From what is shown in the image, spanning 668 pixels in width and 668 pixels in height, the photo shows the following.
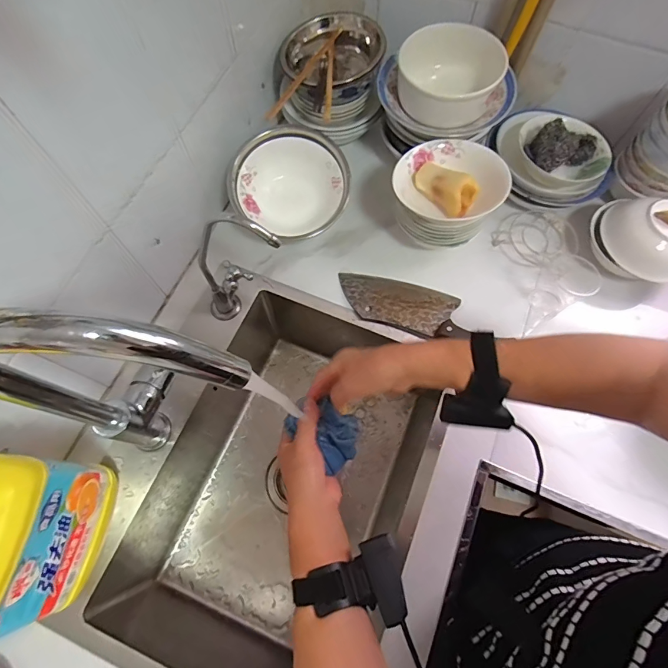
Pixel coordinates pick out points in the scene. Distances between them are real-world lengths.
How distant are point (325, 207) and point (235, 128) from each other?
7.23 inches

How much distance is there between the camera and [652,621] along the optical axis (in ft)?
0.724

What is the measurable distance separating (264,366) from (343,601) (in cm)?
47.3

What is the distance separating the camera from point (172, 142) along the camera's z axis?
0.483m

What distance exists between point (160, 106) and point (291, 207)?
220 mm

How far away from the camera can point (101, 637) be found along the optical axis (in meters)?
0.436

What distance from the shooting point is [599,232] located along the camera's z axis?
0.600 metres

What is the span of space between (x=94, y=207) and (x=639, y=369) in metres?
0.517

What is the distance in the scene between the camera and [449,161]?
583mm

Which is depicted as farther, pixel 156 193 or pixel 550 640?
pixel 156 193

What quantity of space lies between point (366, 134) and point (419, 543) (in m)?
0.670

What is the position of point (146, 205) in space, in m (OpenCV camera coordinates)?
(-0.227, -0.156, 0.483)

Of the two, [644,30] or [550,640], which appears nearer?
[550,640]

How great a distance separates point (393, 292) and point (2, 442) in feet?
1.662

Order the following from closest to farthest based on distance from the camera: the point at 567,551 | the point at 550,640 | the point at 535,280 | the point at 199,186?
the point at 550,640 → the point at 567,551 → the point at 199,186 → the point at 535,280

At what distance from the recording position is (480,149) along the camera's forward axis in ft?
1.823

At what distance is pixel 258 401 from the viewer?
2.402 feet

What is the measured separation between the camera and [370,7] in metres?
0.663

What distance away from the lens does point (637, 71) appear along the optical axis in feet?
2.044

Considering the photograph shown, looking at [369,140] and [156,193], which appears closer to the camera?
[156,193]

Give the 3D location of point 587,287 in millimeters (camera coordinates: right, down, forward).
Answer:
(388, -71, 609)

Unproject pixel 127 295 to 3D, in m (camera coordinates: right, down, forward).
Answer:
(-0.268, -0.050, 0.516)

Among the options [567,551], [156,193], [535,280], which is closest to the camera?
[567,551]
